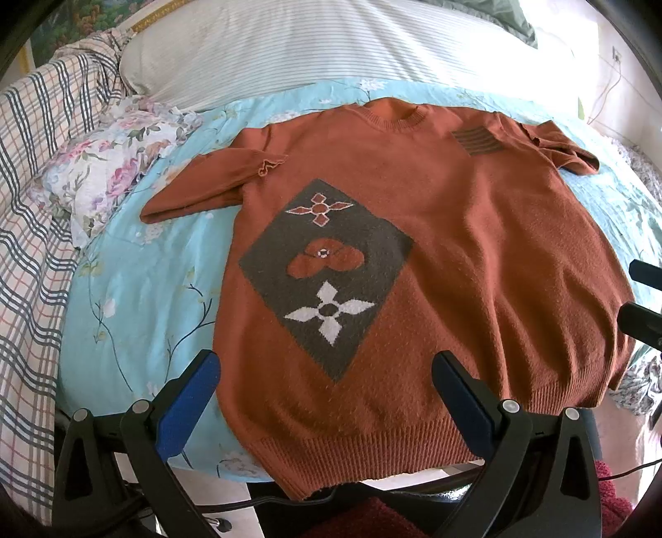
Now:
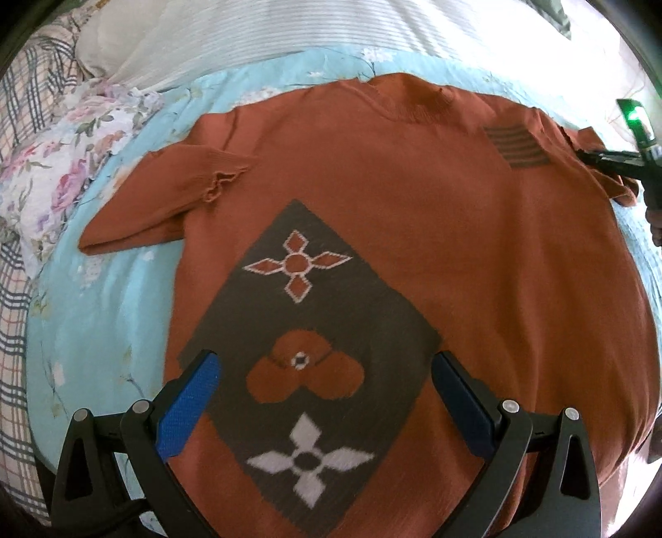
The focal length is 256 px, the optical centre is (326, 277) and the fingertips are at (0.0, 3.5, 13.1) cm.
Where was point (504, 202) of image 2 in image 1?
[463, 175]
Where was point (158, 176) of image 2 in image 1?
[210, 169]
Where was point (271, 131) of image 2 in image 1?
[296, 140]
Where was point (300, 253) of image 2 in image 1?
[322, 203]
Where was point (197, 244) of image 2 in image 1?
[253, 201]
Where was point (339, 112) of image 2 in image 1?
[344, 127]
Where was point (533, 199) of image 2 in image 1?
[486, 172]
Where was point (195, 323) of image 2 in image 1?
[250, 243]
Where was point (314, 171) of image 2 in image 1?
[327, 162]
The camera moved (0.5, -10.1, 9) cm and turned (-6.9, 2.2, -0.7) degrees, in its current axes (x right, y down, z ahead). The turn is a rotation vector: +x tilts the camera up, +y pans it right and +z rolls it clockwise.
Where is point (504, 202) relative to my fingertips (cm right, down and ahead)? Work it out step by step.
In image 1: (463, 175)
Lens distortion: too large to triangulate
Depth ~ 19.4 cm
Right of the camera ~ 17.2 cm
Down from the camera ~ -7.2 cm
Offset = (right, down, depth) - fingertips = (17.2, -7.2, 19.4) - (0.0, 3.5, 13.1) = (17.2, -10.7, 6.3) cm
If I closed now, would that point be between the fingertips? no
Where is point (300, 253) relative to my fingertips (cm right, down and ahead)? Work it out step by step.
In image 1: (322, 203)
Lens distortion: small
Without the rotation = (322, 203) rotated by (6.9, -2.2, 0.7) degrees = (313, 168)
Shift in y = 168 - 253 = -85 px
Pixels from centre = 168 - 277 = -109 px
Depth = (focal length * move down - pixels from centre * move ahead) / shift = (256 * (-10.1) - (-109) * 9) / (-85) = (-2585.6 - (-981)) / (-85) = -1604.6 / (-85) = 18.9 cm
Right of the camera = (x - centre x) * depth / focal length = (300 - 326) * 18.9 / 256 = -1.9 cm
Down from the camera = (y - centre y) * depth / focal length = (253 - 277) * 18.9 / 256 = -1.8 cm
Offset = (right, down, depth) - fingertips = (-1.9, -1.8, 18.9) - (0.0, 3.5, 13.1) = (-1.9, -5.3, 5.8) cm
If I closed now, would that point be between the fingertips? no
